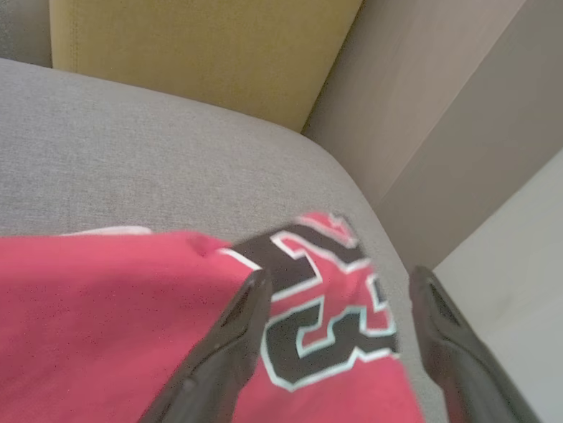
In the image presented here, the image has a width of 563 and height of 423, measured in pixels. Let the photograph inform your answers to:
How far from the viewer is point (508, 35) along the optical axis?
0.959ft

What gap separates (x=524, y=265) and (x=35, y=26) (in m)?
0.71

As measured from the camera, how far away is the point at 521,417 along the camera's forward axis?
5.3 cm

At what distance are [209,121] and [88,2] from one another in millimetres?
164

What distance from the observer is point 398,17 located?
15.67 inches

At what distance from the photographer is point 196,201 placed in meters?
0.25

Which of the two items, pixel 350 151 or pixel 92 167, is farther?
pixel 350 151

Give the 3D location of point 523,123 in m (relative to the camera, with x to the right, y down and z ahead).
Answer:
(0.274, -0.102, 0.376)

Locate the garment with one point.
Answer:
(54,352)

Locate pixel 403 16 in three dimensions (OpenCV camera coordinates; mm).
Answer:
(133, -212, 391)

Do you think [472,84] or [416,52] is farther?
[416,52]

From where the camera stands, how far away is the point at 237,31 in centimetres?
40.7

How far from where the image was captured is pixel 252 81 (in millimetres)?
453

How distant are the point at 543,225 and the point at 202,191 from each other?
0.48 metres

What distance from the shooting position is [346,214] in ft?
1.09

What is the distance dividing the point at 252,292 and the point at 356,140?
0.39 meters

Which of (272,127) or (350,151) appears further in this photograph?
(350,151)

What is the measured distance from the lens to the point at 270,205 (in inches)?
11.19
